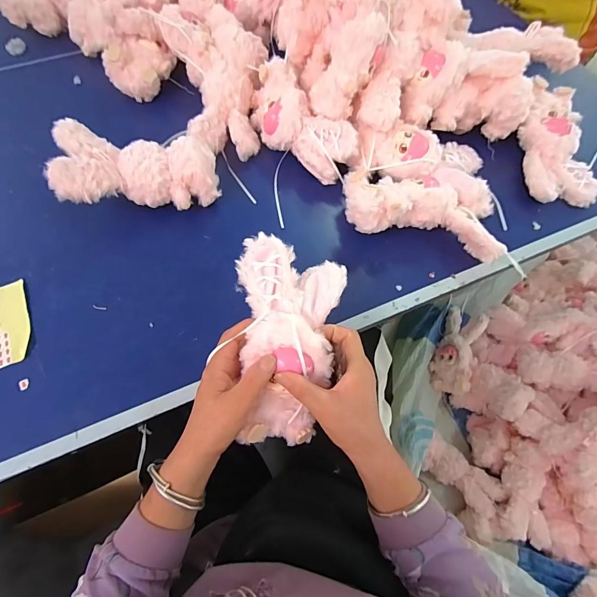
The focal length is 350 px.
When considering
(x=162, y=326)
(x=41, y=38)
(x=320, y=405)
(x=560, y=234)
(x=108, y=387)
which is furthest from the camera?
(x=41, y=38)

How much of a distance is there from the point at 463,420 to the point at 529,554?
0.305 meters

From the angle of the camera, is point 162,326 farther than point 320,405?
Yes

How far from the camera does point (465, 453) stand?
0.893 meters

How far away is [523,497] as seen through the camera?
78.4 centimetres

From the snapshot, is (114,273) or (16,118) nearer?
(114,273)

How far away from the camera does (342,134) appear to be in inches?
21.03

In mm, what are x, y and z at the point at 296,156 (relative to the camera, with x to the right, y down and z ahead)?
(-5, -226, 574)

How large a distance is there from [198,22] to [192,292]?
1.606ft

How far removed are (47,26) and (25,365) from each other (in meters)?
0.699

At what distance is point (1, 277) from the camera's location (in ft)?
1.521

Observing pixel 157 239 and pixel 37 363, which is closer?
pixel 37 363

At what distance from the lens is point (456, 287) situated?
50.3 centimetres

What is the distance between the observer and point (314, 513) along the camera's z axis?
1.213 feet

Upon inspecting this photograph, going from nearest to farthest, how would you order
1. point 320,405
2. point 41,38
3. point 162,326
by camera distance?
1. point 320,405
2. point 162,326
3. point 41,38

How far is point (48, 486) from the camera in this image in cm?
59.5

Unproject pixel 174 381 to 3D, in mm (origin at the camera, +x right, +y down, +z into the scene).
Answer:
(-155, 105, 416)

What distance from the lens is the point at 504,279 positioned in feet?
3.237

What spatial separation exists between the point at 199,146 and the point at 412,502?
20.39 inches

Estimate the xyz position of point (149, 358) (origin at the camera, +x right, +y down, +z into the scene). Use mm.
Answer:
(-190, 78, 427)

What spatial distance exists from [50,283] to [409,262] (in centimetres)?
50.7

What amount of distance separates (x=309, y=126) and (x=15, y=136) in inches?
19.59

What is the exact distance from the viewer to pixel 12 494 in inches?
21.22
